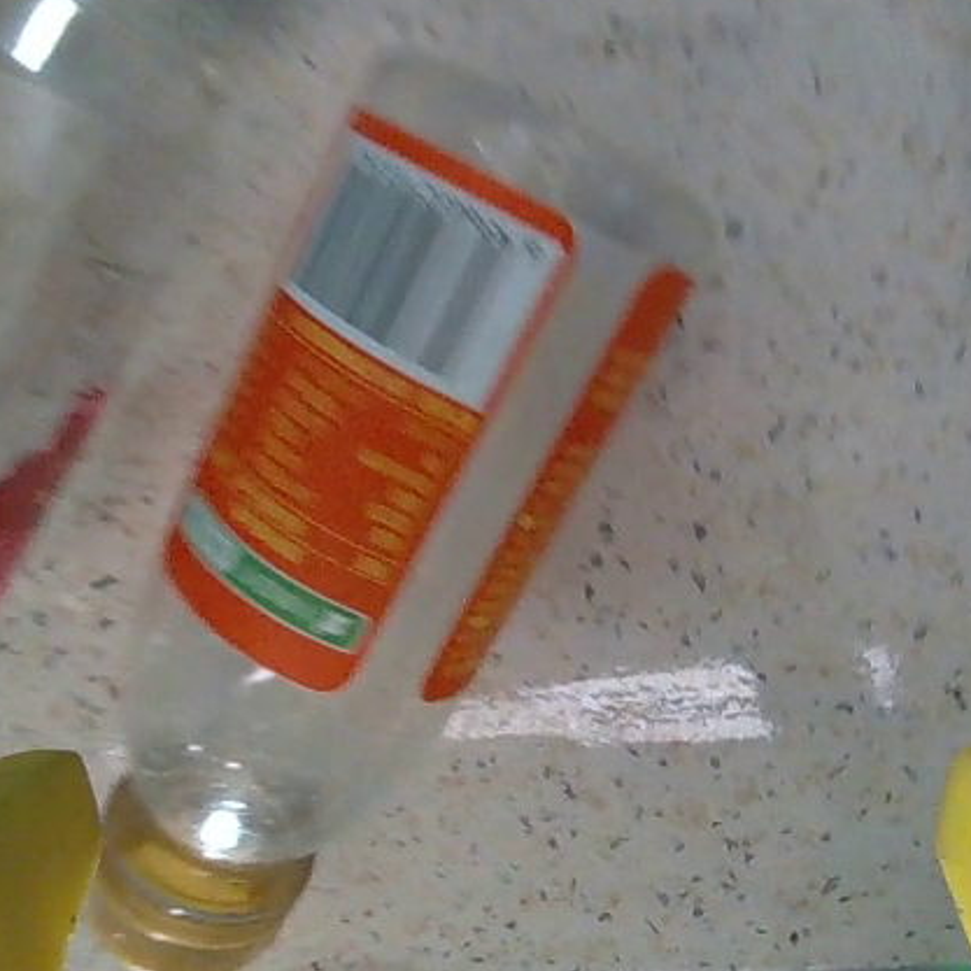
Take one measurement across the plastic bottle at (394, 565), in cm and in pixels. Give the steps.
Real size ≈ 5.1 cm
Opposite edges: (199, 471), (503, 618)
Size in the image = √((503 − 199)² + (618 − 471)²) = 338 px
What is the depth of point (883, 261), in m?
0.165
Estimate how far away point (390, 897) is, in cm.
19.6
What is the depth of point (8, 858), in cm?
7.8
